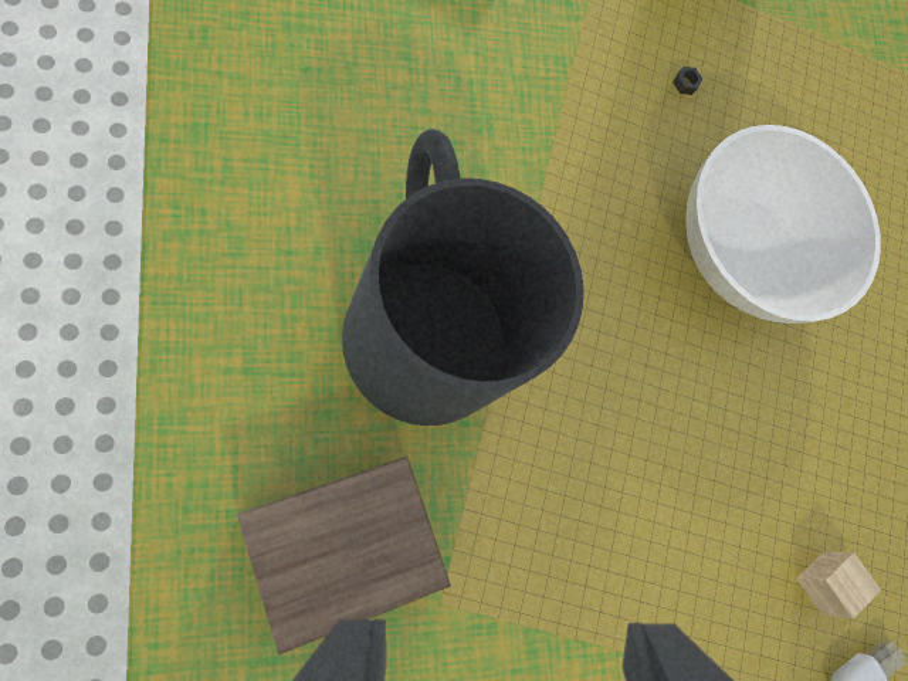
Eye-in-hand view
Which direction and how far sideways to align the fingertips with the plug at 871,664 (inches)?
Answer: right: 7.4
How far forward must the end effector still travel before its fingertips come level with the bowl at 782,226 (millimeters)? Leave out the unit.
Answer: 323
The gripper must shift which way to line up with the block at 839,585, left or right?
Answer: right
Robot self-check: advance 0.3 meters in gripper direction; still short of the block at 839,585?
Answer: no
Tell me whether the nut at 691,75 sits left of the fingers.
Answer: no
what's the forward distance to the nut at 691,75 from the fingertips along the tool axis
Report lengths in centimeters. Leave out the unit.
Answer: 36.6
